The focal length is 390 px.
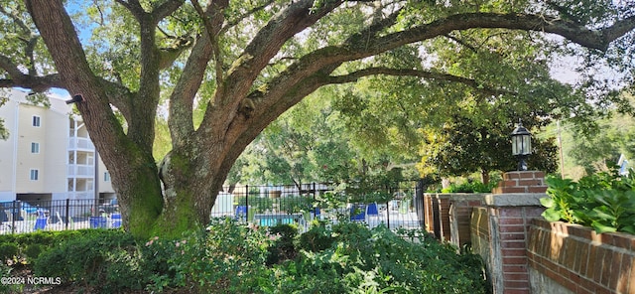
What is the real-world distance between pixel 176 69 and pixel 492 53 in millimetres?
9109

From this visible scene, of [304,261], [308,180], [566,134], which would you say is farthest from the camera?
[566,134]

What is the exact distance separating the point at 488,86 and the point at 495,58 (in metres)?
0.59

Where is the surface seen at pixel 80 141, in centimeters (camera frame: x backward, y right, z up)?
(-3288, -1993, 46)

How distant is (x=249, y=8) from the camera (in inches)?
366

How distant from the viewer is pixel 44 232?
10008mm

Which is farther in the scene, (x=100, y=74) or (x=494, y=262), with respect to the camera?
(x=100, y=74)

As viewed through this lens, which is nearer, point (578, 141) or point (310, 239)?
point (310, 239)

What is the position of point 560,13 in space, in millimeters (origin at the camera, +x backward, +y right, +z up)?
(-6215, 3863, 2125)

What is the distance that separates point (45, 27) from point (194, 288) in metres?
5.08

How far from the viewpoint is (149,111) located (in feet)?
26.8

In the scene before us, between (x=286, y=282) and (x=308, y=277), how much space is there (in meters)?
0.32

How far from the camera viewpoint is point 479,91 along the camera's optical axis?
858 centimetres

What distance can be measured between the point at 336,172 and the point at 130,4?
10341 mm

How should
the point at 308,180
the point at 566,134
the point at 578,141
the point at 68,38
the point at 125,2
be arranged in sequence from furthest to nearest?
the point at 566,134
the point at 578,141
the point at 308,180
the point at 125,2
the point at 68,38

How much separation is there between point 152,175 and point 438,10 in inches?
235

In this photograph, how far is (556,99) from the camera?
24.7 feet

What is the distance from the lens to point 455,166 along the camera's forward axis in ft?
39.5

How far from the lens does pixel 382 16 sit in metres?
9.20

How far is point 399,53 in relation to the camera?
9.02 meters

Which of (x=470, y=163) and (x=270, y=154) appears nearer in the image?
(x=470, y=163)

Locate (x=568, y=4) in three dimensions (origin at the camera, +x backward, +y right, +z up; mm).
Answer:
(-6117, 3927, 2232)

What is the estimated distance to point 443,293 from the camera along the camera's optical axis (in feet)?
12.9
